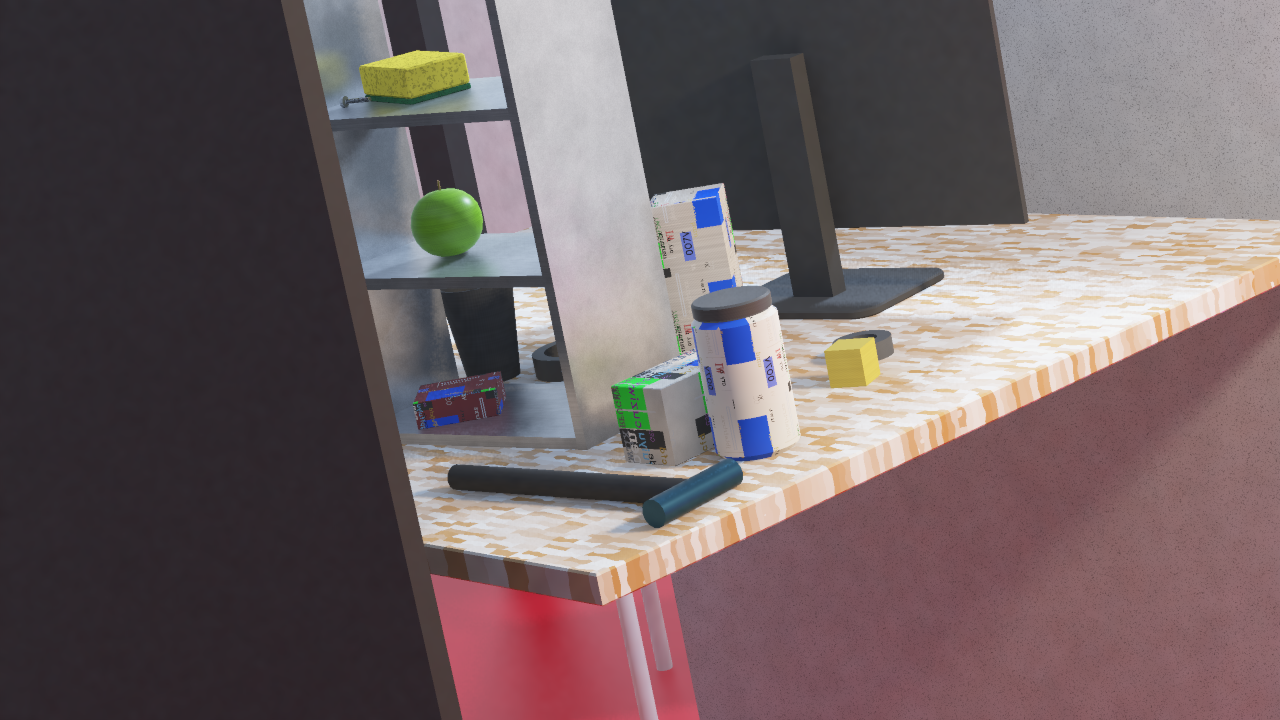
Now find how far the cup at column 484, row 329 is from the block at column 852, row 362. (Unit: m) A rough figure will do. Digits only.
0.5
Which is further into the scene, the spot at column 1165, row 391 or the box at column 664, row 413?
spot at column 1165, row 391
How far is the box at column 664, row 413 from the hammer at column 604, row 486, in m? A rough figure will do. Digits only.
0.1
